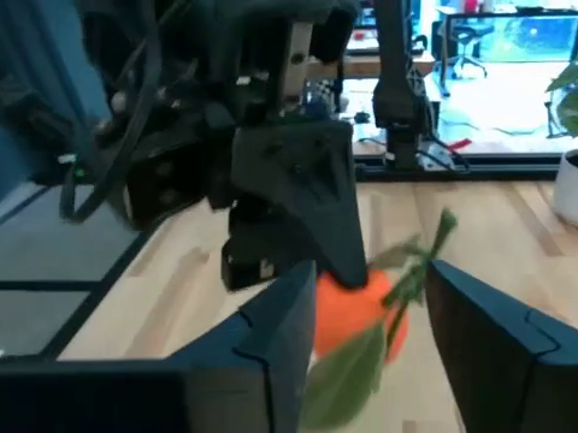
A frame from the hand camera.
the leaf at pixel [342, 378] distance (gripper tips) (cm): 5
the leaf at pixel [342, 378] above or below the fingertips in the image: below
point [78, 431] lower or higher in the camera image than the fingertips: lower
